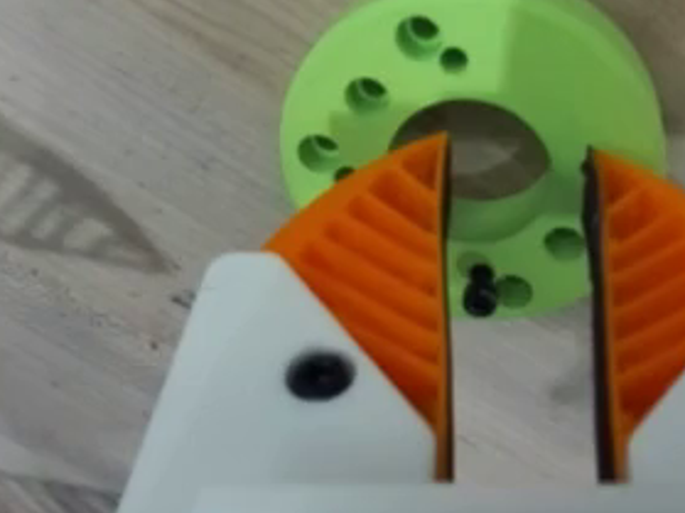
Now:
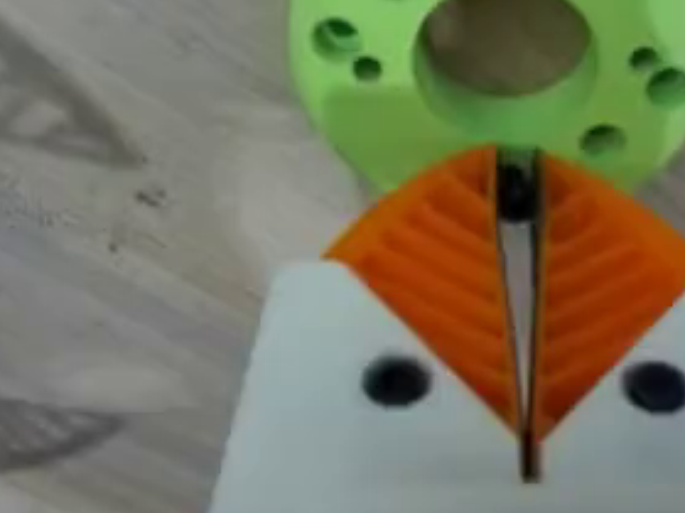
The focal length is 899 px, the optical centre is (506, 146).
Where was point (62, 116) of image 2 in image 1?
[107, 231]
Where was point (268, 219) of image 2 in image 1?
hidden
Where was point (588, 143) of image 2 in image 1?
[550, 242]
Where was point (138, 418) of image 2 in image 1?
hidden
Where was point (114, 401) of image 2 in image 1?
hidden
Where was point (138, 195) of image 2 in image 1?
[173, 298]
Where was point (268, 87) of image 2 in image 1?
[278, 200]
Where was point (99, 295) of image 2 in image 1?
[144, 389]
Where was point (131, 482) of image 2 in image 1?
out of view
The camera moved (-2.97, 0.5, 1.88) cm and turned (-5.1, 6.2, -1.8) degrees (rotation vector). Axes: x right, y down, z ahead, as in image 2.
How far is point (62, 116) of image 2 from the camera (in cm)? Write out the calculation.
Match in image 1: (107, 231)
Lens distortion: small
With the camera's turn undone = (107, 231) rotated by (5.1, -6.2, 1.8) degrees = (-15, 138)
Parallax in x = -15 - 62 = -77 px
Pixels from centre = -15 - 506 = -521 px
Depth = (focal length × move right - pixels from centre × move ahead) / parallax = (899 × (-2.97) - (-521) × 1.88) / (-77) = (-2670.03 - (-979.48)) / (-77) = -1690.55 / (-77) = 22.0 cm
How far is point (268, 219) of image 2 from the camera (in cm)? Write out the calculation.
Match in image 1: hidden, so can't triangulate
Depth by eye ≈ 23.1 cm
